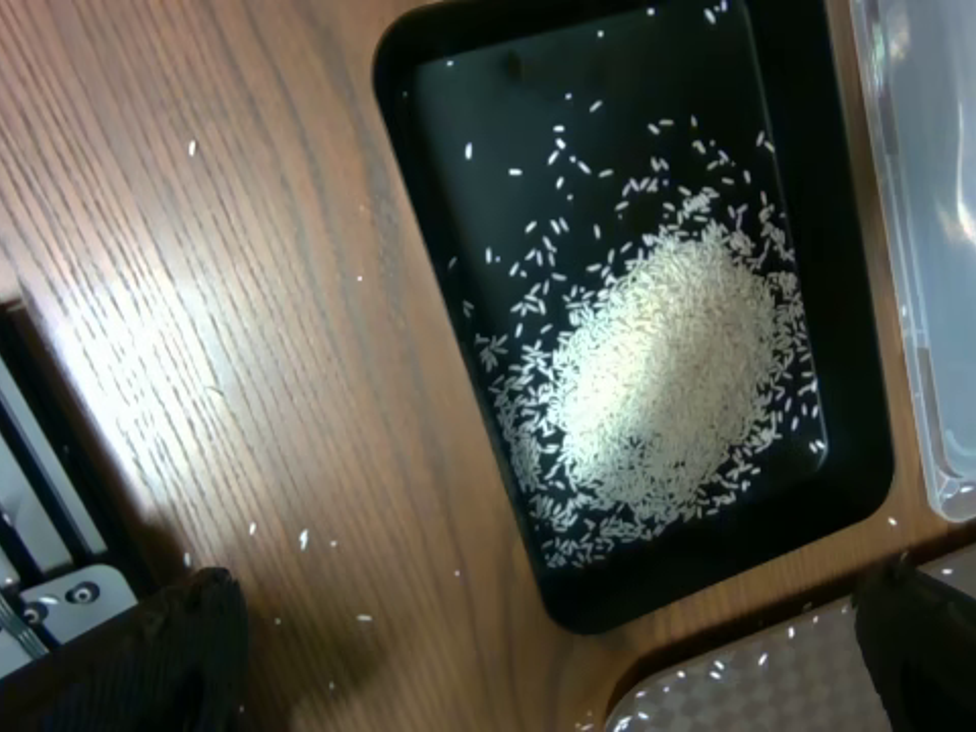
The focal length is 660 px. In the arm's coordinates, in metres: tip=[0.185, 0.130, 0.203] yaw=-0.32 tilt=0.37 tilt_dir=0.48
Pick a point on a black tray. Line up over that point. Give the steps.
Black tray: at (484, 62)
Spot straight below the gripper: (422, 351)
Offset right in the picture ≈ 0.028 m
Offset up in the picture ≈ 0.124 m
Picture right, in the arm's axes = (cos(yaw), sin(yaw)) = (cos(-0.32), sin(-0.32)) = (0.949, -0.315)
Picture up, in the arm's axes = (-sin(yaw), cos(yaw)) = (0.315, 0.949)
Move = offset right × picture right + offset up × picture up = 0.028 × (0.949, -0.315) + 0.124 × (0.315, 0.949) = (0.066, 0.109) m
Target = tip + move = (0.185, 0.130) + (0.066, 0.109) = (0.251, 0.239) m
Length of the move = √(0.066² + 0.109²) = 0.127 m
Lined up before moving (within 0.02 m)? 0.127 ≥ 0.02, so no
